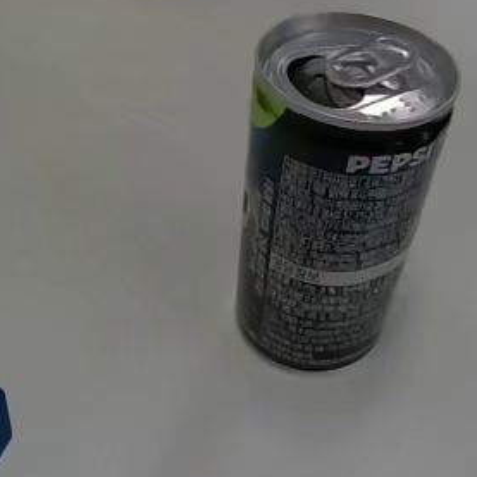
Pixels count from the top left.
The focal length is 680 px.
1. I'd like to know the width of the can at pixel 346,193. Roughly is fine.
5 cm
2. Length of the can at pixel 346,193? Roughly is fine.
11 cm
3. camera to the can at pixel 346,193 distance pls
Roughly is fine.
17 cm
